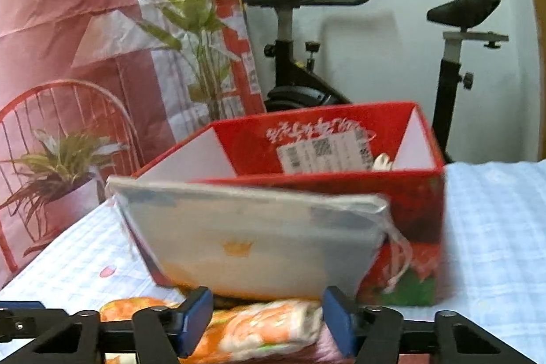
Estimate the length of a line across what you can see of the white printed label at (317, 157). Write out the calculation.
Actual span: about 12.9 cm
Endpoints: (281, 165), (369, 148)
Span in pixels = sqrt((369 - 281)^2 + (165 - 148)^2) = 90 px
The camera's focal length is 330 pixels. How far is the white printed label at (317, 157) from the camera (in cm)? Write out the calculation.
Distance = focal length * actual span / span in pixels = 330 * 12.9 / 90 = 47.3 cm
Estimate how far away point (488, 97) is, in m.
0.961
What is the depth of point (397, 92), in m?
1.171
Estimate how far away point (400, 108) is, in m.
0.387
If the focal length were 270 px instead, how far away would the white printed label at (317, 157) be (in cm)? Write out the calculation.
Distance = focal length * actual span / span in pixels = 270 * 12.9 / 90 = 38.7 cm
